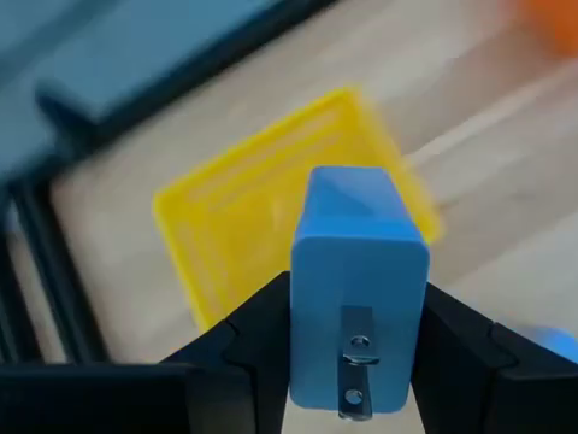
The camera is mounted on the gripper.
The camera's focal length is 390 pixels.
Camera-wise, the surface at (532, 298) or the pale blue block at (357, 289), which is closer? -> pale blue block at (357, 289)
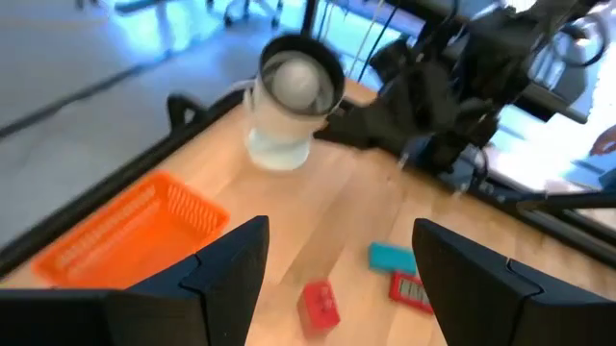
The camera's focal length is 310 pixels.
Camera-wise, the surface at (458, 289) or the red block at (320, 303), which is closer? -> surface at (458, 289)
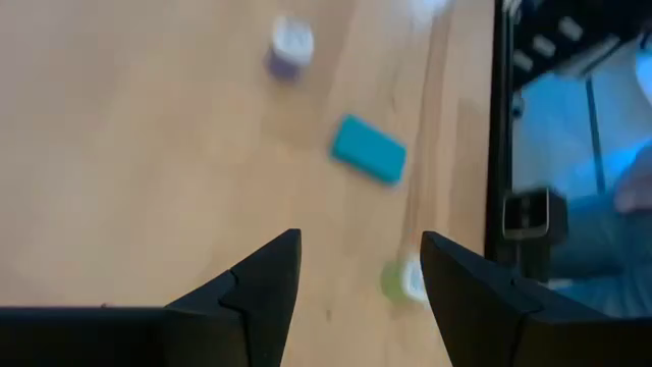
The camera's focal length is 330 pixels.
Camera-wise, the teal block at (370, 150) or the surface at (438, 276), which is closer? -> surface at (438, 276)
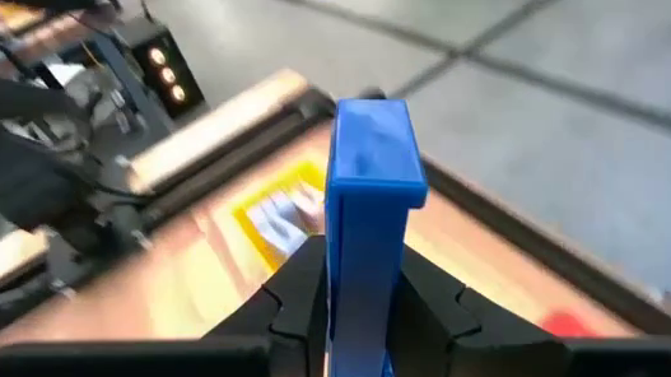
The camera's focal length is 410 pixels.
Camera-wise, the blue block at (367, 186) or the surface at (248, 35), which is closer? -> blue block at (367, 186)
